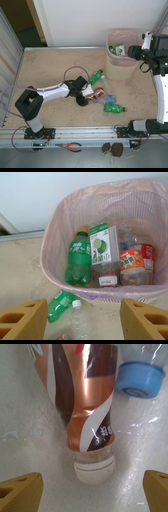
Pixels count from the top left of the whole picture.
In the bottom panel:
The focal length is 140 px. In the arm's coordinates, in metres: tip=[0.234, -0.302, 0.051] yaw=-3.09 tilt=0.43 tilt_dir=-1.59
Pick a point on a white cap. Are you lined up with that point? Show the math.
White cap: pixel (94, 470)
Going straight down, the gripper lands at: (91, 475)
Error right in the picture ≈ 0.001 m
Error up in the picture ≈ 0.004 m
Picture right, in the arm's axes = (cos(yaw), sin(yaw)) = (cos(-3.09), sin(-3.09)) = (-0.999, -0.052)
Picture up, in the arm's axes = (-sin(yaw), cos(yaw)) = (0.052, -0.999)
Move = error right · picture right + error up · picture up = 0.001 · (-0.999, -0.052) + 0.004 · (0.052, -0.999) = (-0.001, -0.004) m
Target = tip + move = (0.234, -0.302) + (-0.001, -0.004) = (0.233, -0.306) m
Length of the move = √((-0.001)² + (-0.004)²) = 0.004 m
Lined up (within 0.02 m)? 0.004 < 0.02, so yes
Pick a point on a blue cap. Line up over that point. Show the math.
Blue cap: pixel (139, 379)
Going straight down, the gripper lands at: (91, 475)
Error right in the picture ≈ 0.031 m
Error up in the picture ≈ 0.065 m
Picture right, in the arm's axes = (cos(yaw), sin(yaw)) = (cos(-3.09), sin(-3.09)) = (-0.999, -0.052)
Picture up, in the arm's axes = (-sin(yaw), cos(yaw)) = (0.052, -0.999)
Move = error right · picture right + error up · picture up = 0.031 · (-0.999, -0.052) + 0.065 · (0.052, -0.999) = (-0.028, -0.067) m
Target = tip + move = (0.234, -0.302) + (-0.028, -0.067) = (0.206, -0.369) m
Length of the move = √((-0.028)² + (-0.067)²) = 0.073 m
Lined up before moving (within 0.02 m)? 0.073 ≥ 0.02, so no
